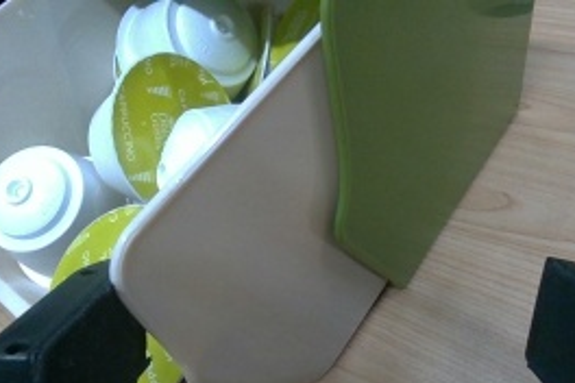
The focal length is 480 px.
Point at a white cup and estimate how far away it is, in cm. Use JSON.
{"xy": [46, 196], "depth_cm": 15.7}
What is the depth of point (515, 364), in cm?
16.1
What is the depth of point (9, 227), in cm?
15.8
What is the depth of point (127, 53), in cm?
18.0
